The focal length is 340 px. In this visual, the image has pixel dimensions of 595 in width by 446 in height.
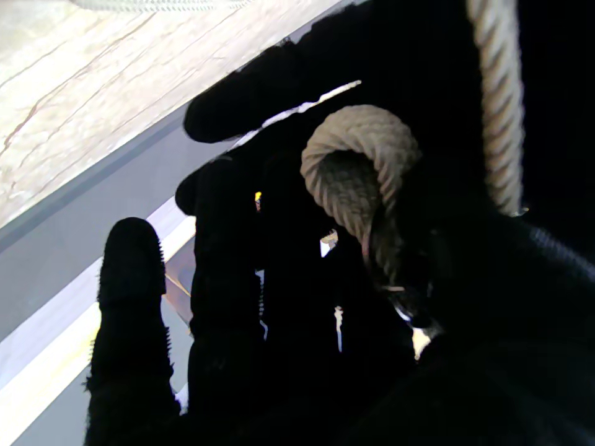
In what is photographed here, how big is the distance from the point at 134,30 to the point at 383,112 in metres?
0.230

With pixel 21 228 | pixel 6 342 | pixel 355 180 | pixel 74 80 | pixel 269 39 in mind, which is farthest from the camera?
pixel 269 39

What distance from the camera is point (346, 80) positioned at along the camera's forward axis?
112 mm

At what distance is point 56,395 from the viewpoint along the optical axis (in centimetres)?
30.0

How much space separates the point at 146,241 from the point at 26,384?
307mm

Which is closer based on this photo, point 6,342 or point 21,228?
point 6,342

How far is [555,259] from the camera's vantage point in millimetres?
58

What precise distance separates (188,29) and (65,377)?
0.337 metres

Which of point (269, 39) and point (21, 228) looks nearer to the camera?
point (21, 228)

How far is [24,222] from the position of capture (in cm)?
33.8

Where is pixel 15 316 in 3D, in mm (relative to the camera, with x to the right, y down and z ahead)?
(-265, 88, 309)

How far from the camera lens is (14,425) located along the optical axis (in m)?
0.282

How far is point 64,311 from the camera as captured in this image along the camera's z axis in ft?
1.069

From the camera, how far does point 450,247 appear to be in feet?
0.229

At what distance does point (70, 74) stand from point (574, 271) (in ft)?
0.912

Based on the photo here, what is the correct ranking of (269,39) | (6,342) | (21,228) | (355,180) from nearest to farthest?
(355,180), (6,342), (21,228), (269,39)

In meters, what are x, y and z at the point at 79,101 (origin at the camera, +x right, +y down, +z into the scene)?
(-0.169, -0.094, 0.255)

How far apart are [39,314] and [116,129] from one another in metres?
0.200

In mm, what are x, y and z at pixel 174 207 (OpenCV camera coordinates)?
(-151, -19, 411)

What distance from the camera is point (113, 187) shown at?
38.9 cm

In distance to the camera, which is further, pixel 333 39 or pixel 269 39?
pixel 269 39

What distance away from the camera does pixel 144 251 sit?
104mm

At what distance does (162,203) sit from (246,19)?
0.235 meters
